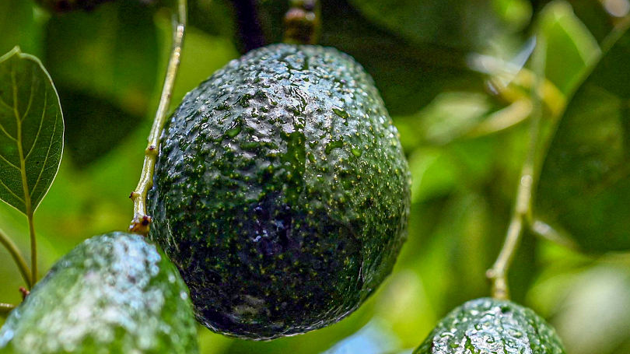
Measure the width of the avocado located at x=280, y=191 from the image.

about 0.081 metres

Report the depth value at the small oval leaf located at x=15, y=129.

about 0.490 metres

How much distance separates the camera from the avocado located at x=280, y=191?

about 0.468 metres

